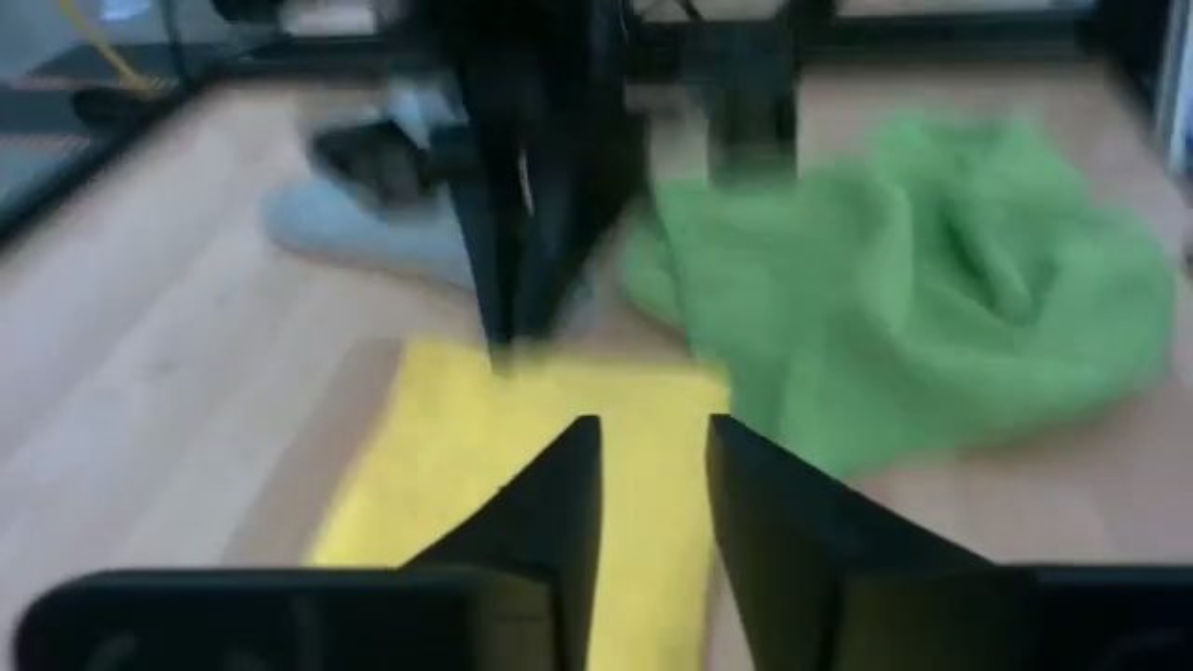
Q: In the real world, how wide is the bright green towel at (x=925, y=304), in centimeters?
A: 20.5cm, roughly.
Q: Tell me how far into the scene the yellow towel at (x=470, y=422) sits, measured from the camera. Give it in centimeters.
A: Estimated at 26.6cm.
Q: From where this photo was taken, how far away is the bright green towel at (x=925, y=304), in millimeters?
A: Close to 253mm.
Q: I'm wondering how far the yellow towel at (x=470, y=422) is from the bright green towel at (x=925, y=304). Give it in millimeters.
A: roughly 201mm
